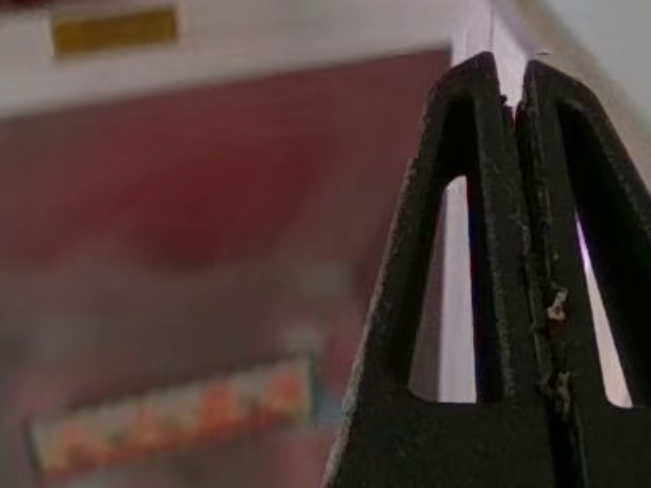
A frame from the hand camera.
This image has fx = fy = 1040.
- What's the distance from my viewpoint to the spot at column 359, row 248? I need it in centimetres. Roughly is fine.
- 102 centimetres.
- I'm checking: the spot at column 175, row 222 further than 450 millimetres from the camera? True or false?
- True.
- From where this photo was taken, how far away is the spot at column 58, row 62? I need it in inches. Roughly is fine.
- 32 inches.
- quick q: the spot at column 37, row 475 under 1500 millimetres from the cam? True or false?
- True.
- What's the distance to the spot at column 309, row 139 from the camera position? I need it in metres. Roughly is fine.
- 0.93 metres.
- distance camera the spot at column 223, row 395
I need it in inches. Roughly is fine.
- 42 inches.
